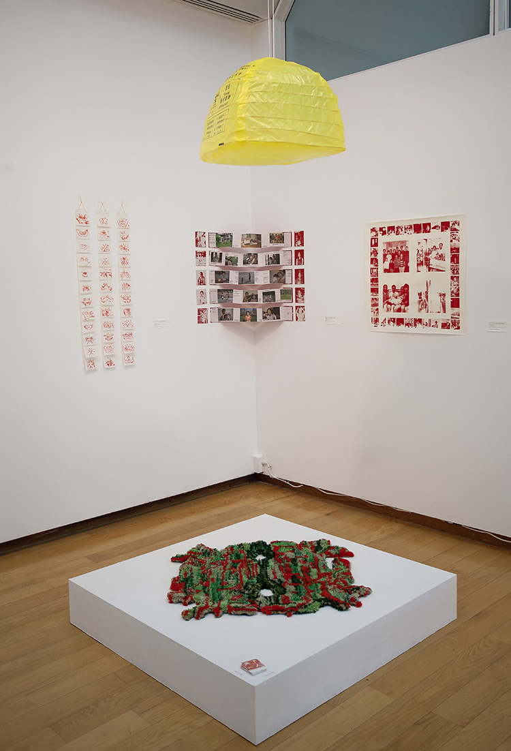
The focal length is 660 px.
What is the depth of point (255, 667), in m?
2.369
